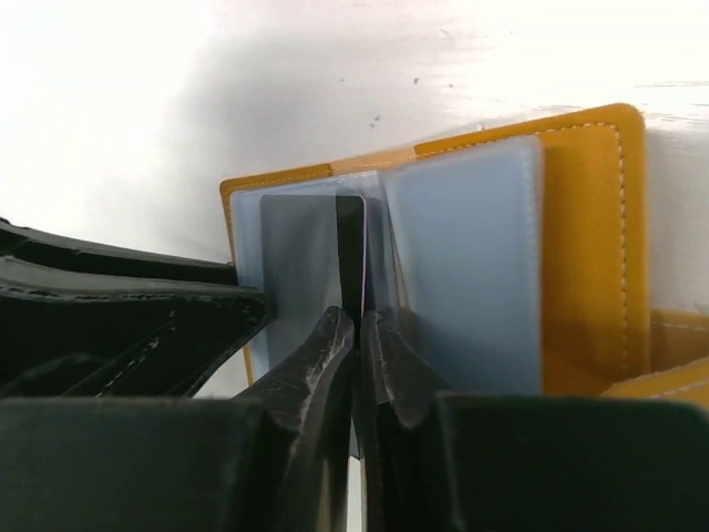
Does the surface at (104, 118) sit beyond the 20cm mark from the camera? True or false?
true
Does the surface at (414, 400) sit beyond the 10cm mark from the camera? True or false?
false
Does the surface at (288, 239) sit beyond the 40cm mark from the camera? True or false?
false
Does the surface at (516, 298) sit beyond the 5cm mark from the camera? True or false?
true
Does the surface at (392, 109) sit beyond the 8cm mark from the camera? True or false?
true
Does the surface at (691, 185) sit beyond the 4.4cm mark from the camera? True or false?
true
